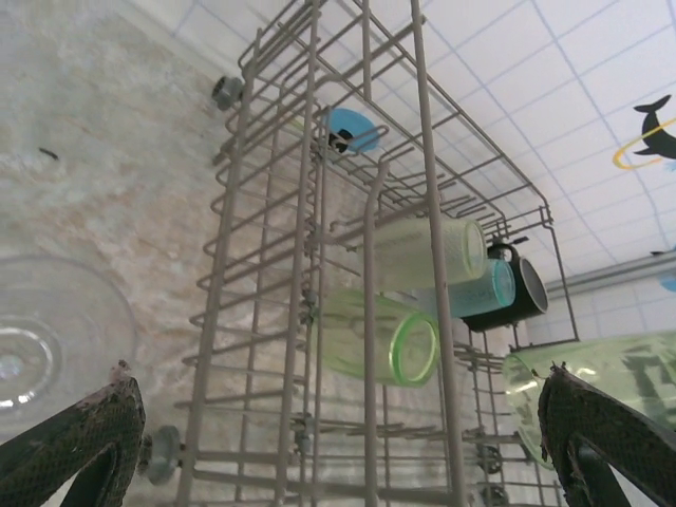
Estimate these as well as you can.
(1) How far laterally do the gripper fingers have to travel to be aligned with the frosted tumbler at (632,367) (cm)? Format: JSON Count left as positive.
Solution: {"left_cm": -21.7}
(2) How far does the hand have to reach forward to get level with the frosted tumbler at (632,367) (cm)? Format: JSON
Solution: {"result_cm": 16.3}
